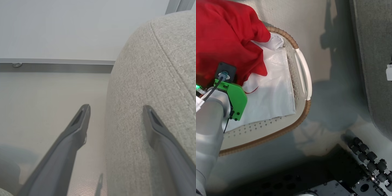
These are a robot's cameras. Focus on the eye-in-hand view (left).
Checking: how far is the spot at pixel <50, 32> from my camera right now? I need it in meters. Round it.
0.44 m
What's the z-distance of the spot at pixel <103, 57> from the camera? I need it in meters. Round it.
0.51 m
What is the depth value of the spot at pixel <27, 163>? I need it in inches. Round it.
14 in
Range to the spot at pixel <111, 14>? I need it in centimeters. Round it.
39 cm
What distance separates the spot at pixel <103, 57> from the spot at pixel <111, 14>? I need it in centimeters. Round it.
15 cm
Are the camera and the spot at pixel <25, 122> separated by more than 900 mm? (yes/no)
no
